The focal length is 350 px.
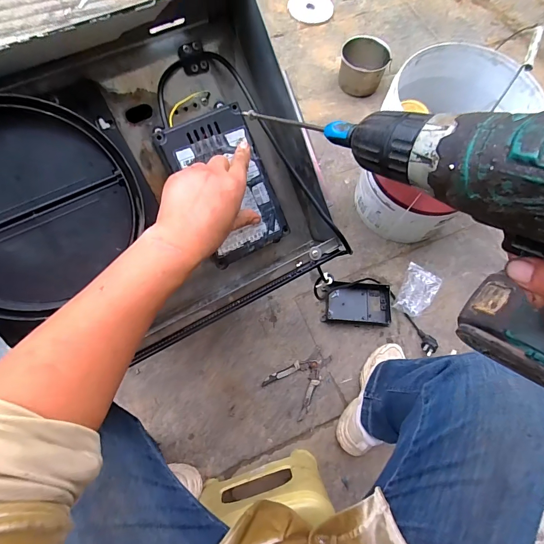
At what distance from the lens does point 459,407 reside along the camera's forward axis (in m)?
0.416

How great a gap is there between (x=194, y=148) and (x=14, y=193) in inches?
6.92

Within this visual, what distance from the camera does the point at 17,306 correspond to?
331mm

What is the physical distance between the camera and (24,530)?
0.616ft

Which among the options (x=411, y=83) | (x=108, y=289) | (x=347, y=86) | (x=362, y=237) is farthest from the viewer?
(x=347, y=86)

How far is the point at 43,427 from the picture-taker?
0.221 meters

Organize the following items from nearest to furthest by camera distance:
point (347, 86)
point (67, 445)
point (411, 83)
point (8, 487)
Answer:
1. point (8, 487)
2. point (67, 445)
3. point (411, 83)
4. point (347, 86)

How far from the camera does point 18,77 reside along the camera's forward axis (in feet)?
1.197

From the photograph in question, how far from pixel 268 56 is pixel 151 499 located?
500mm

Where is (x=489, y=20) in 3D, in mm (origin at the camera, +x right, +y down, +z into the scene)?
(910, -1050, 1465)

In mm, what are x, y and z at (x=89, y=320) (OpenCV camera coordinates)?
(-135, 36, 259)

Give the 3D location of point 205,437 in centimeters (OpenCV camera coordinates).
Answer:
(-14.8, 36.7, 77.9)

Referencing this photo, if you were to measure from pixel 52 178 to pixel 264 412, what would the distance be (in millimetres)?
648

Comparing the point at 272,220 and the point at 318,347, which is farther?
the point at 318,347

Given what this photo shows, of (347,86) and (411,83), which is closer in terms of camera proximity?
(411,83)

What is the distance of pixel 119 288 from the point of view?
278 millimetres

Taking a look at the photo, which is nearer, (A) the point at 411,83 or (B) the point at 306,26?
(A) the point at 411,83

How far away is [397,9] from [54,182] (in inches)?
63.90

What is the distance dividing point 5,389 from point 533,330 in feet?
1.192

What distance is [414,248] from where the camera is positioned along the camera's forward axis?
38.47 inches

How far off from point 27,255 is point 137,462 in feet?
0.850

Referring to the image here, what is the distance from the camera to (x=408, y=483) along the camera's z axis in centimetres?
42.5

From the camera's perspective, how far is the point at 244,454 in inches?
30.27
